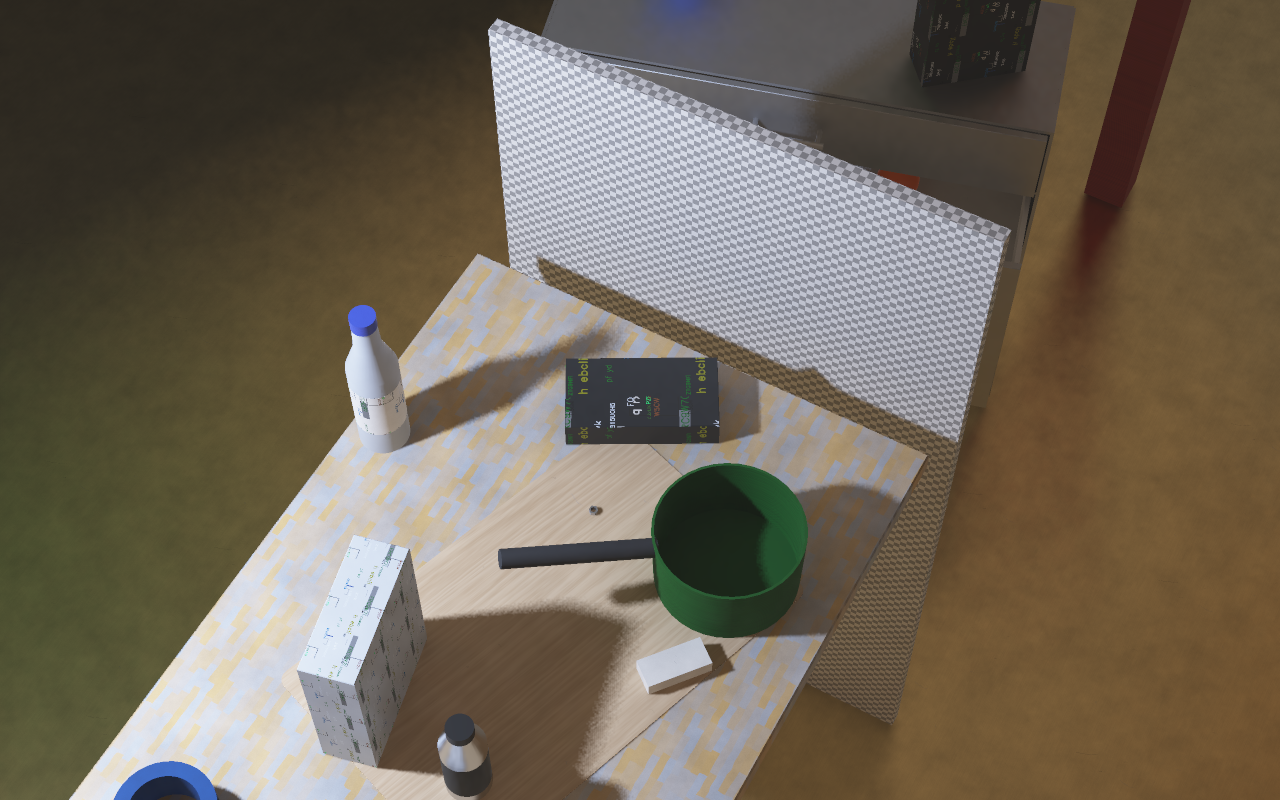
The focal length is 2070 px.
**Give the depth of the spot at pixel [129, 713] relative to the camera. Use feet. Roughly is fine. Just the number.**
11

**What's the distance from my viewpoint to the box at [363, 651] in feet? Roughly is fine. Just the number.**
7

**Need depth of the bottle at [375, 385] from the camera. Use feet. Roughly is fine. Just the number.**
8

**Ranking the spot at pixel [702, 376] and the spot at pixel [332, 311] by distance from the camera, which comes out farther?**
spot at pixel [332, 311]

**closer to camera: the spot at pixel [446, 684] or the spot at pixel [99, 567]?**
spot at pixel [446, 684]

